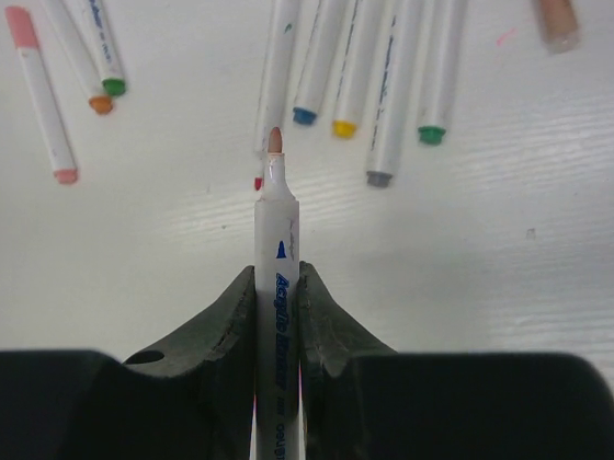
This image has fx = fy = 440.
For this image, determine the depth of the surface at (157, 328). Reply in plain English. 25.7 cm, roughly.
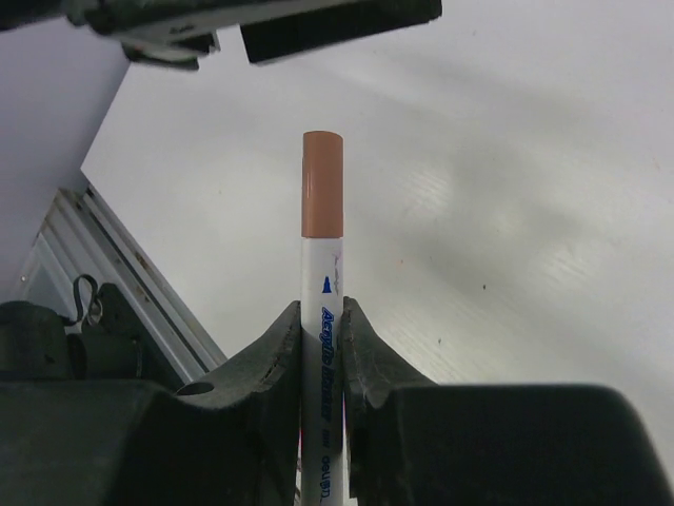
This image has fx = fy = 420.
For this image, determine the depth of the surface at (377, 366). Reply in plain English. 8.6 cm, roughly.
